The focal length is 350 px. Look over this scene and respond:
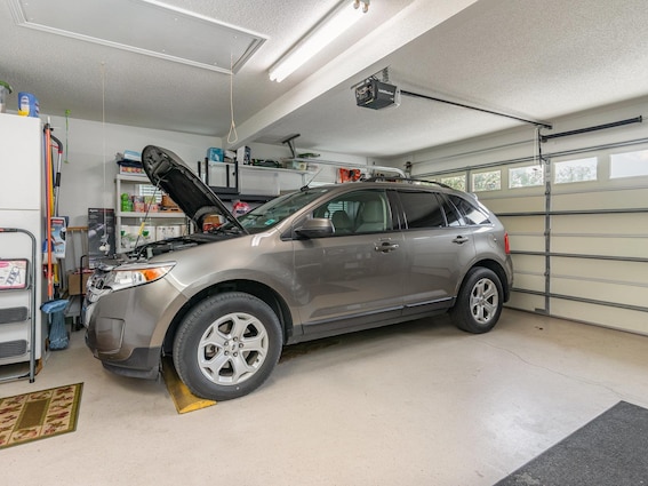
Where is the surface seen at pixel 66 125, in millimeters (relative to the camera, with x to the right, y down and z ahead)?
(-3345, -1532, 4544)

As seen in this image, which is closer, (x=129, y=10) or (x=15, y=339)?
(x=129, y=10)

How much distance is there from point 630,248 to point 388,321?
3269 mm

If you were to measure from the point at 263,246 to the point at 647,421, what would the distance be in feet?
8.84

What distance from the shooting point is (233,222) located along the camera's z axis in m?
2.57

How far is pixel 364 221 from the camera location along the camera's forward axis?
3083mm

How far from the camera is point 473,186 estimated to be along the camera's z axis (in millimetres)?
5852

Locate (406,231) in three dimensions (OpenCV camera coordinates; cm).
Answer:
(77, -11, 322)

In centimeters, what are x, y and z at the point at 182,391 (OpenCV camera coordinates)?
(-101, 106, 247)

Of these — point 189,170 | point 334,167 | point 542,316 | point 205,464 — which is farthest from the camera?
point 334,167

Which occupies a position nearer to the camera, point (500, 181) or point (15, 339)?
point (15, 339)

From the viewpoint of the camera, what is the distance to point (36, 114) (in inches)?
122

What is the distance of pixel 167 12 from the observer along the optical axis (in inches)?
93.2

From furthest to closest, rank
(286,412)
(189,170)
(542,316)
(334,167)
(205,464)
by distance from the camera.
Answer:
(334,167), (542,316), (189,170), (286,412), (205,464)

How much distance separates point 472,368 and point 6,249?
3915 millimetres

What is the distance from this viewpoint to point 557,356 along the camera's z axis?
3.22 meters

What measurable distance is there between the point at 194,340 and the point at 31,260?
169cm

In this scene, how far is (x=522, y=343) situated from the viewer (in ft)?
11.7

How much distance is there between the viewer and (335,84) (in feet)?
10.1

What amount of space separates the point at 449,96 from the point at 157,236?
425 centimetres

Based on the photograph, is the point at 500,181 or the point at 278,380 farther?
the point at 500,181

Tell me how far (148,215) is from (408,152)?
16.1 ft

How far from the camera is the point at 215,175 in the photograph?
5.17m
